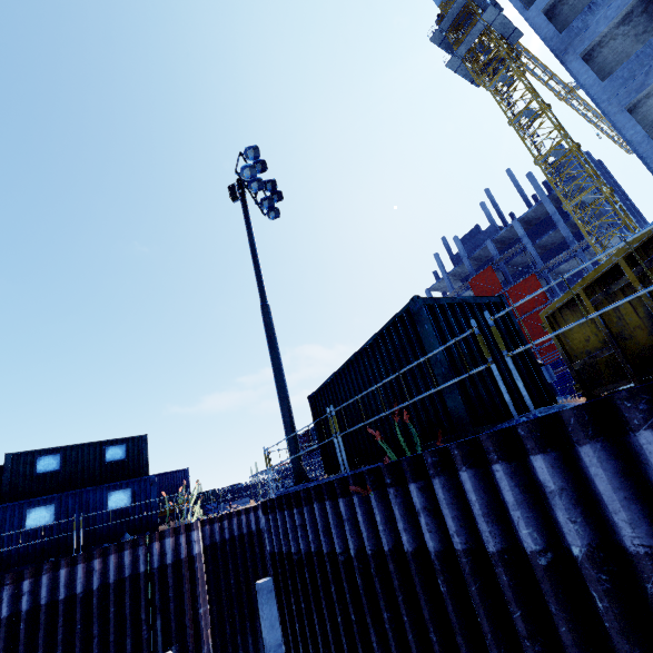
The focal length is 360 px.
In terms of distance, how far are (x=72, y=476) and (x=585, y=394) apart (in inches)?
876

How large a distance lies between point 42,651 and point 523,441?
55.9ft

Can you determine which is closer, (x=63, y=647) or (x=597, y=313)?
(x=597, y=313)

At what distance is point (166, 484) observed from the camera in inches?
1378

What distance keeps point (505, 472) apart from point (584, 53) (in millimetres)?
22953

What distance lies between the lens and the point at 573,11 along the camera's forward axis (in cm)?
1986

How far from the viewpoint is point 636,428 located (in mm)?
2986

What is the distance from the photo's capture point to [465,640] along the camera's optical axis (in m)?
4.38

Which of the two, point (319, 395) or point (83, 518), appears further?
point (83, 518)

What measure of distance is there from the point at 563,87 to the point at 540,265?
36645 millimetres

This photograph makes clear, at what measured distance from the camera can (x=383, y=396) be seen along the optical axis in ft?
25.0

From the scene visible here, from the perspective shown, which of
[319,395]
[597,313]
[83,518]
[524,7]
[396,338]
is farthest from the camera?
[524,7]

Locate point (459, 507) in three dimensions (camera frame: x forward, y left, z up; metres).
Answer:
(4.57, -1.75, -2.37)

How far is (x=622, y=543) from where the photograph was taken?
122 inches

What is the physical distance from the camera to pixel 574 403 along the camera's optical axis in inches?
210

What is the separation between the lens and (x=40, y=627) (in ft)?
40.0

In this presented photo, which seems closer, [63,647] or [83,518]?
[63,647]

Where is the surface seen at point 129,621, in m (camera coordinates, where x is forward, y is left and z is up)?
(13.27, 7.23, -10.90)

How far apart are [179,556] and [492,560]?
49.8 feet

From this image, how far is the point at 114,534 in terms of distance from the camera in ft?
53.1

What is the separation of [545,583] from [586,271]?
4337cm

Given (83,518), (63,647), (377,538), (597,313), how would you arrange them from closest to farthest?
(597,313)
(377,538)
(63,647)
(83,518)

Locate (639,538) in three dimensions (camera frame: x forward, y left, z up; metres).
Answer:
(2.96, -2.69, -1.83)
